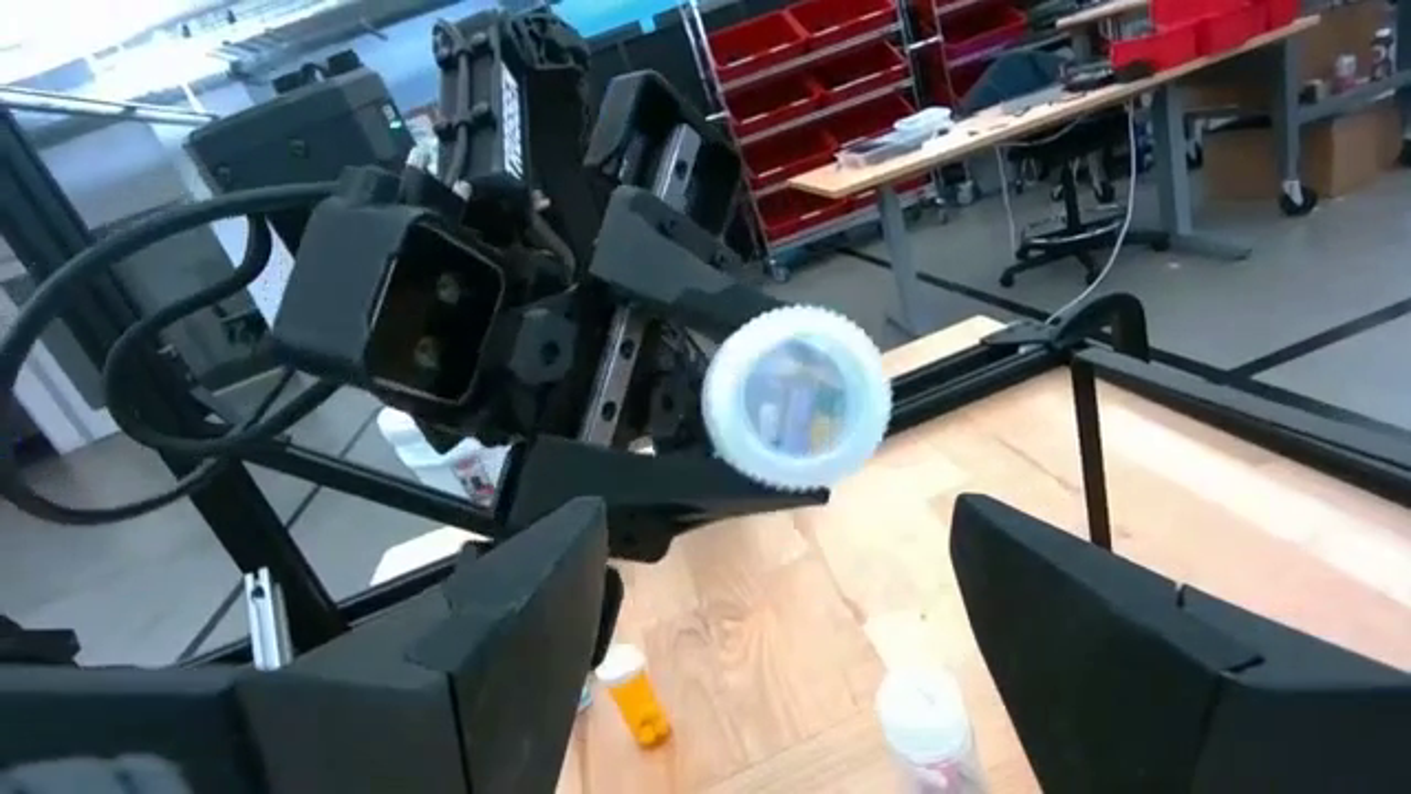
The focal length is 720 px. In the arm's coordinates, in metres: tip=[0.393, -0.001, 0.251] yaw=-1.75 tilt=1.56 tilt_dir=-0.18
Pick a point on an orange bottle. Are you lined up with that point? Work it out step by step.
Orange bottle: at (640, 706)
Going straight down, the gripper lands: below the image
Error right in the image ≈ -0.137 m
Error up in the image ≈ 0.226 m
Image right, in the arm's axes = (cos(yaw), sin(yaw)) = (cos(-1.75), sin(-1.75)) = (-0.178, -0.984)
Image up, in the arm's axes = (-sin(yaw), cos(yaw)) = (0.984, -0.178)
Move = error right × image right + error up × image up = -0.137 × (-0.178, -0.984) + 0.226 × (0.984, -0.178) = (0.247, 0.095) m
New position = tip + move = (0.393, -0.001) + (0.247, 0.095) = (0.640, 0.094) m
Length of the move = √(0.247² + 0.095²) = 0.265 m
Lined up (within 0.02 m)? 0.265 ≥ 0.02, so no
